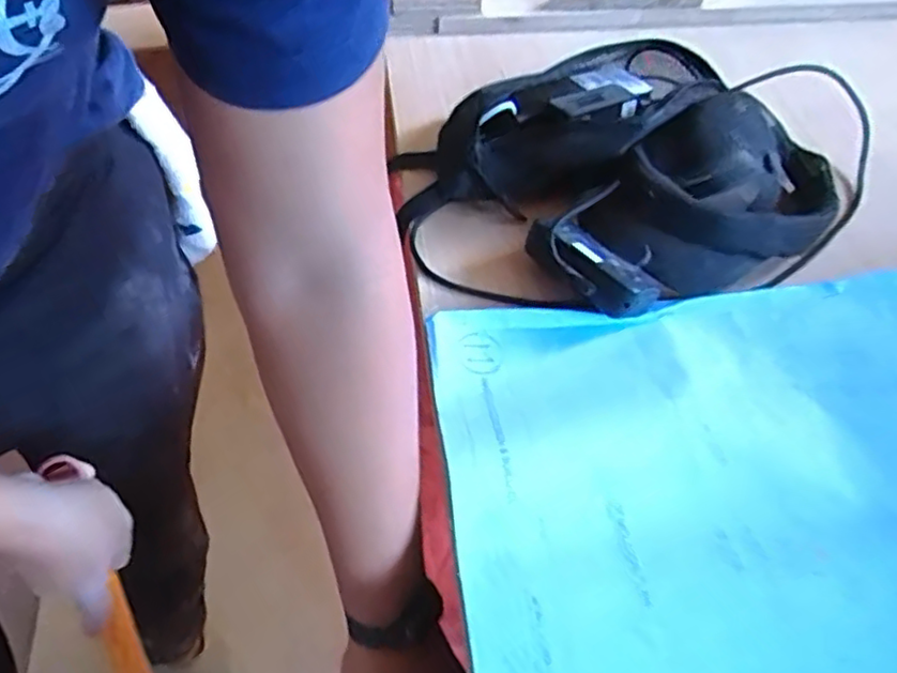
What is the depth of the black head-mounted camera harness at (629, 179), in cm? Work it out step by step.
Endpoints: (397, 224), (869, 122)
Actual span ≈ 40.4 cm
Span in pixels = √((869 − 397)² + (224 − 122)²) = 483 px
Focal length ≈ 700 px
Depth = focal length × actual span / span in pixels = 700 × 40.4 / 483 = 58.6 cm
